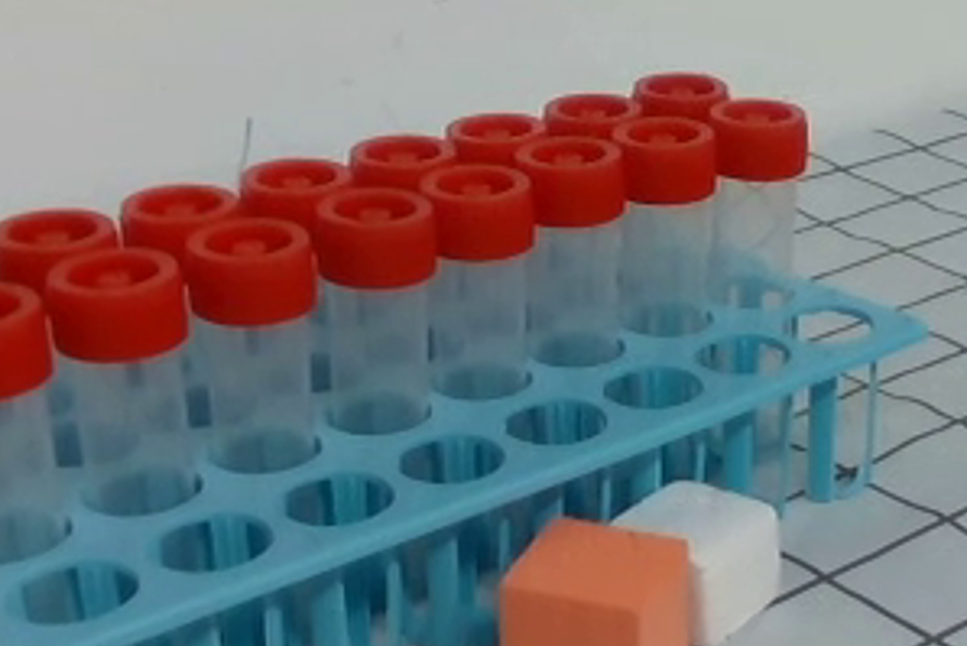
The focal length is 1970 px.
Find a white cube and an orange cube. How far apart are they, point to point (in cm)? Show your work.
White cube: pixel (731, 530), depth: about 51.2 cm
Orange cube: pixel (595, 605), depth: about 46.8 cm
Offset across the image: about 3.6 cm
Depth offset = 51.2 - 46.8 = 4.4 cm
Straight-line distance = sqrt(offset across the image^2 + depth offset^2) = sqrt(3.6^2 + 4.4^2) = 5.7 cm
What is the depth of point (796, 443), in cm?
59.1
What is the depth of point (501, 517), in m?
0.497
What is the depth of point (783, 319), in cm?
56.6
